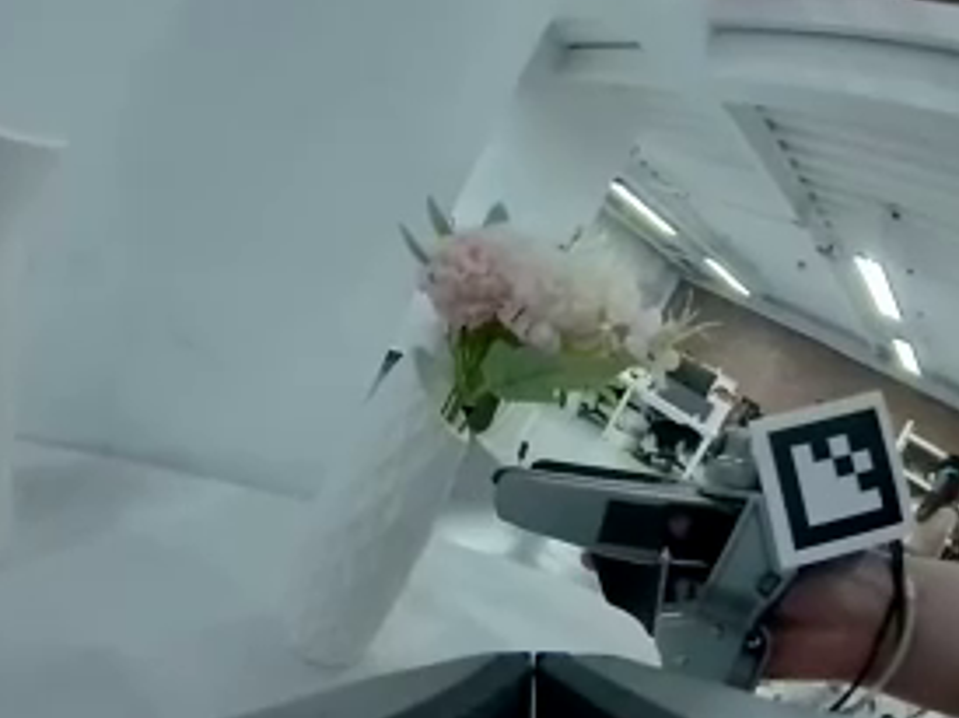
Give me the width of the vase @ x=365, y=530, please. Tell me briefly.
7.0 cm wide.
